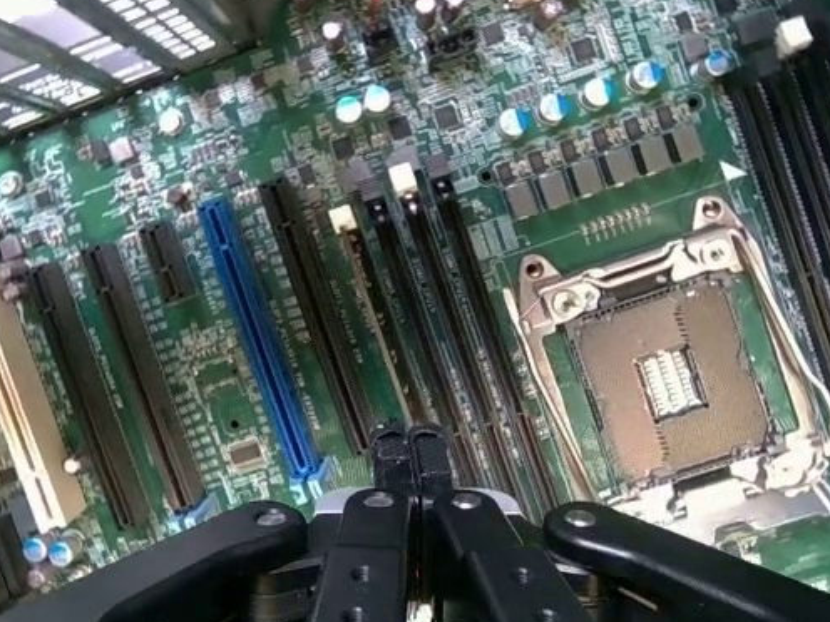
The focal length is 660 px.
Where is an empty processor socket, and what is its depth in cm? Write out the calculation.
Location: (668, 380)
Edges: (628, 255), (720, 524)
Span in the image = sqrt((720 - 628)^2 + (524 - 255)^2) = 284 px
Actual span ≈ 8.6 cm
Distance = focal length * actual span / span in the image = 660 * 8.6 / 284 = 20.0 cm
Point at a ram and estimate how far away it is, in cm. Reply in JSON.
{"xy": [372, 306], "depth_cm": 20.9}
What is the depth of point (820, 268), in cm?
19.8
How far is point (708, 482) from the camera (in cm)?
20.2
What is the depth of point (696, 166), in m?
0.201
